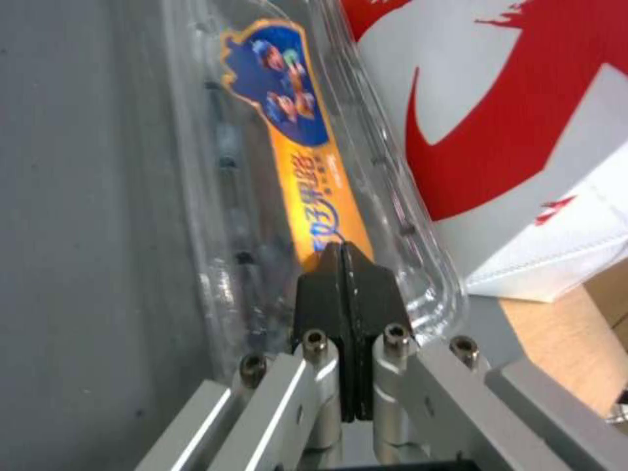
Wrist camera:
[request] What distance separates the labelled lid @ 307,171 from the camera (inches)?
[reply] 6.9
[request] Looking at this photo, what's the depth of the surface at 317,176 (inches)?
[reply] 6.9
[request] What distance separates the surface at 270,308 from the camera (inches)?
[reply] 5.6
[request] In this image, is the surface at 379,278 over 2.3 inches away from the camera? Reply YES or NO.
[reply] YES
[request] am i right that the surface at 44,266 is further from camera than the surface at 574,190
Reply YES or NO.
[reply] NO
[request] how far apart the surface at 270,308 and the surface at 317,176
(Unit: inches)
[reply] 2.5
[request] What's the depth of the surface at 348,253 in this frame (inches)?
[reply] 5.4
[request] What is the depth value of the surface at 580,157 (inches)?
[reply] 6.9
